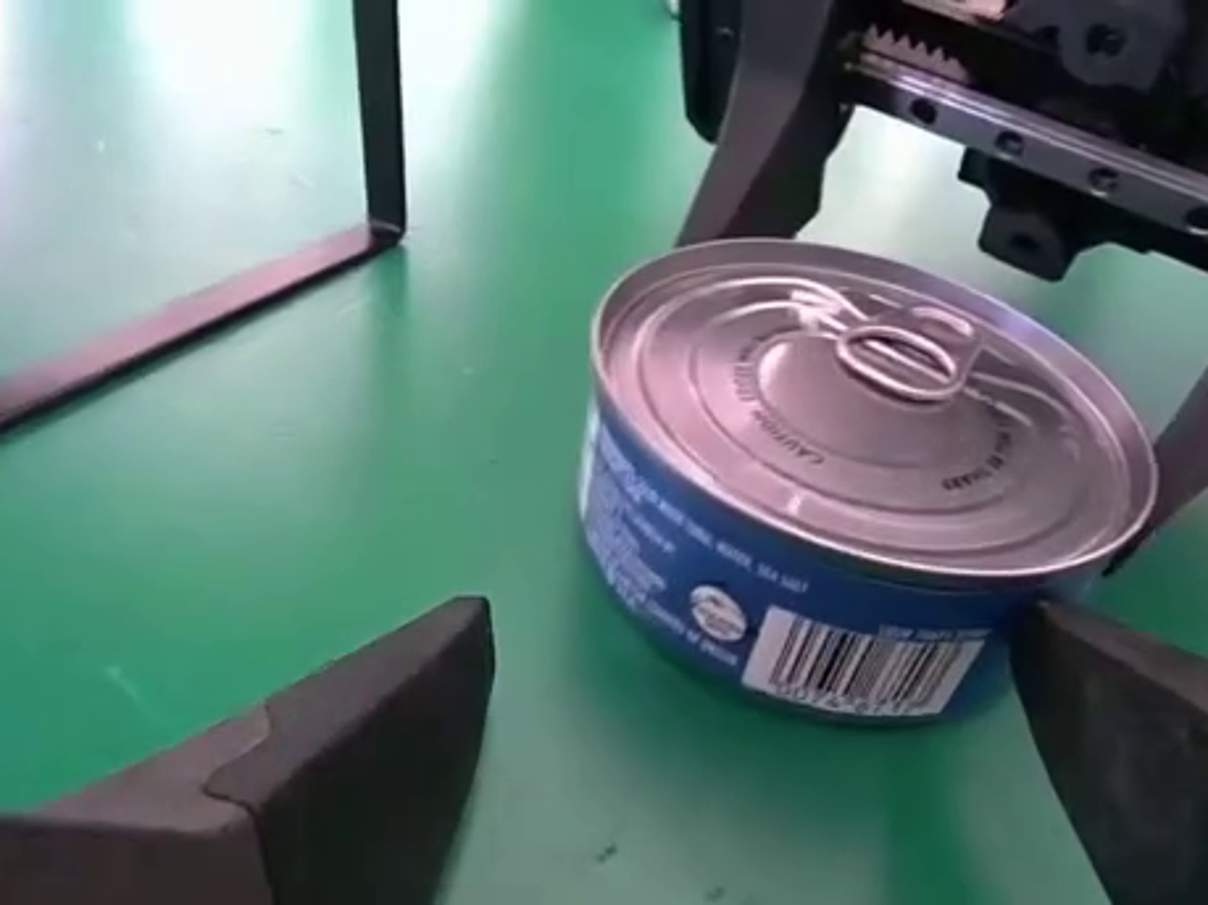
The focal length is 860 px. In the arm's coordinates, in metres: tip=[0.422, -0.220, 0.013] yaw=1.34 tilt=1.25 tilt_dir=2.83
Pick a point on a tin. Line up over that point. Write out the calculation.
Tin: at (864, 474)
Going straight down, the gripper lands at: (757, 631)
Error right in the image: about 0.009 m
Error up in the image: about 0.011 m
Image right, in the arm's axes = (cos(yaw), sin(yaw)) = (cos(1.34), sin(1.34)) = (0.229, 0.973)
Image up, in the arm's axes = (-sin(yaw), cos(yaw)) = (-0.973, 0.229)
Move = error right * image right + error up * image up = 0.009 * (0.229, 0.973) + 0.011 * (-0.973, 0.229) = (-0.009, 0.011) m
New position = tip + move = (0.422, -0.220) + (-0.009, 0.011) = (0.413, -0.209) m
Distance to move = sqrt((-0.009)^2 + 0.011^2) = 0.014 m
Lined up to begin with (within 0.02 m)? 0.014 < 0.02, so yes
